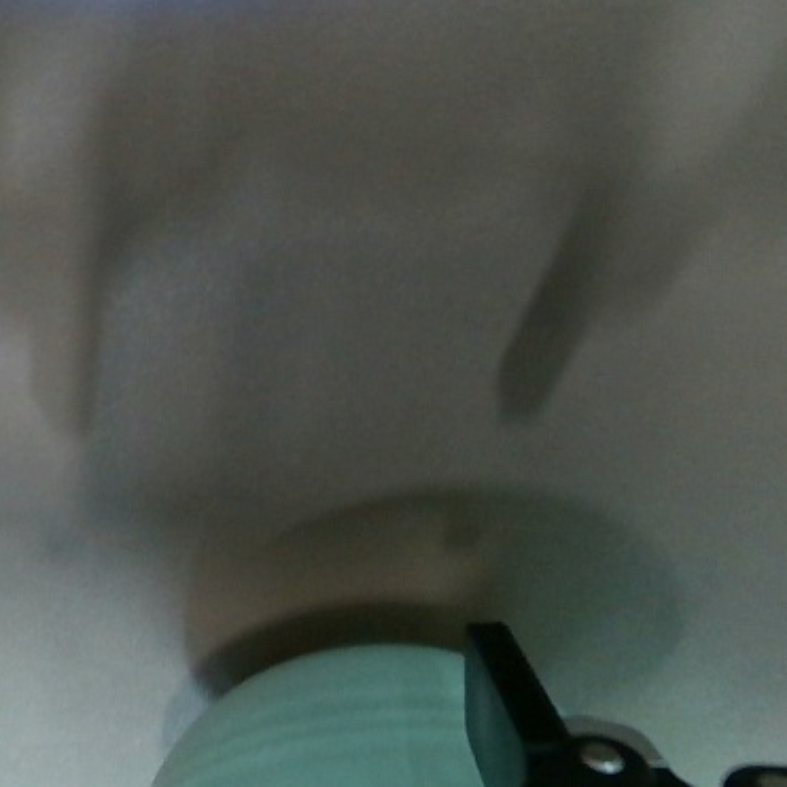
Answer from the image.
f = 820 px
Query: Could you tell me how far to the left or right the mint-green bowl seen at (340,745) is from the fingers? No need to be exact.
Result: 2 centimetres to the right.
